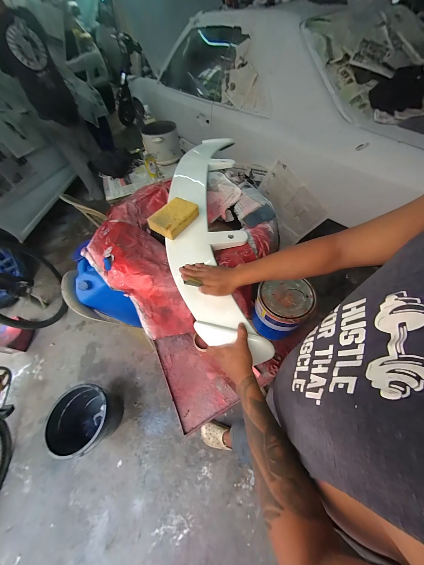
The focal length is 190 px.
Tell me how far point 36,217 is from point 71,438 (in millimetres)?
1934

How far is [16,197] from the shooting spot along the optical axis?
1.678 meters

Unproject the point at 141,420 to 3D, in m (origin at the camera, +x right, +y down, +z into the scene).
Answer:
(-0.430, 0.839, 1.159)

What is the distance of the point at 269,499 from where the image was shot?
0.242 meters

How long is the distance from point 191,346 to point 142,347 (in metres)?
0.877

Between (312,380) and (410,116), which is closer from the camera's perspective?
(312,380)

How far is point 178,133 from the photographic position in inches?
91.41

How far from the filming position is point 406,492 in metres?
0.117

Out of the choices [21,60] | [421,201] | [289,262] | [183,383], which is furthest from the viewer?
[21,60]

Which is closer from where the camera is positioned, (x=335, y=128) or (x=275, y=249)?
(x=275, y=249)

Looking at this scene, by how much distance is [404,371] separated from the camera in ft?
0.501

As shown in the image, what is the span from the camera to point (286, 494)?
23.7 cm

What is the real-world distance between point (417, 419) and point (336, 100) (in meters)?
1.496

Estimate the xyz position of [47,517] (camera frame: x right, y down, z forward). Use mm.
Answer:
(-849, 1205, 982)

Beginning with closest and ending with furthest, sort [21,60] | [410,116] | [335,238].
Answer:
1. [335,238]
2. [410,116]
3. [21,60]

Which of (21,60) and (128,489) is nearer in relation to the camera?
(128,489)

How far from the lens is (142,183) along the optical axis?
1266 mm

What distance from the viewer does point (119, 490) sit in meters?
1.019

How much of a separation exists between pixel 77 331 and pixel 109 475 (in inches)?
39.33

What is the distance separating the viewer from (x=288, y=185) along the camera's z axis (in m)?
1.312

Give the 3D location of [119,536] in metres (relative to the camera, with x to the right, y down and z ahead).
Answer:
(-0.447, 1.226, 0.924)

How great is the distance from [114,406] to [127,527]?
536 mm

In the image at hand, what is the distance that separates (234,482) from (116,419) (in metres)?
0.711
